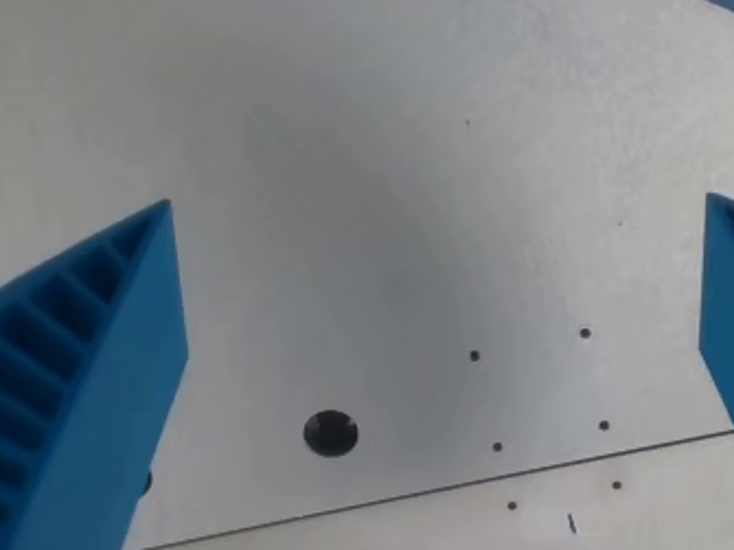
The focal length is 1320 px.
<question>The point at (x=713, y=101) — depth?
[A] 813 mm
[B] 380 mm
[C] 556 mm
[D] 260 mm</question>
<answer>B</answer>
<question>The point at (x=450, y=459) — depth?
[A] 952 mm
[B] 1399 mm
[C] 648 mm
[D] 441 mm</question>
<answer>D</answer>
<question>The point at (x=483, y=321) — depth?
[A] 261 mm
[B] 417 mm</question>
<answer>B</answer>
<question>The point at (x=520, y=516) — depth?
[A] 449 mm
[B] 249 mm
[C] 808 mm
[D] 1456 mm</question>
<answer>A</answer>
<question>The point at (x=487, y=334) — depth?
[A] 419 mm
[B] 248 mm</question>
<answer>A</answer>
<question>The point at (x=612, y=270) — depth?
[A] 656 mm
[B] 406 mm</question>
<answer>B</answer>
